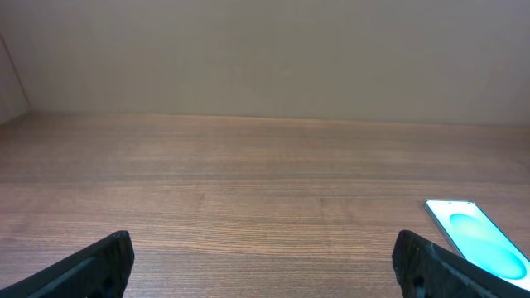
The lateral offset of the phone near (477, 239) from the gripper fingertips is 253 mm right.
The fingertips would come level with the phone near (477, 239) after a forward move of 167 mm.
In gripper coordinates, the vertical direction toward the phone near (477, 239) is down.
